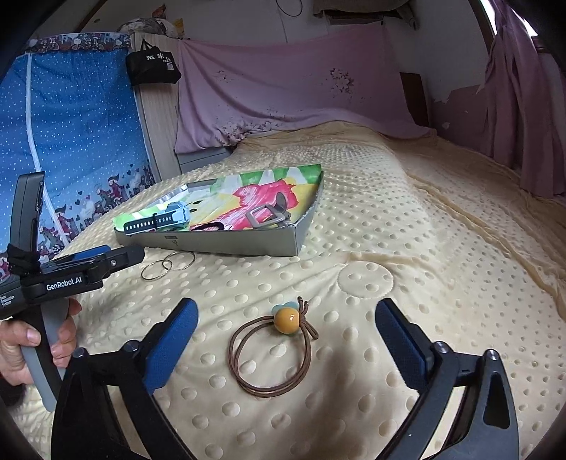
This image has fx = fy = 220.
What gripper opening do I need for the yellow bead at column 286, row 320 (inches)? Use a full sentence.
The yellow bead at column 286, row 320 has a width of 0.6 in.
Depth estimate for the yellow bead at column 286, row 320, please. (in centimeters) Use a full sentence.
The camera sees the yellow bead at column 286, row 320 at a depth of 13.3 cm.
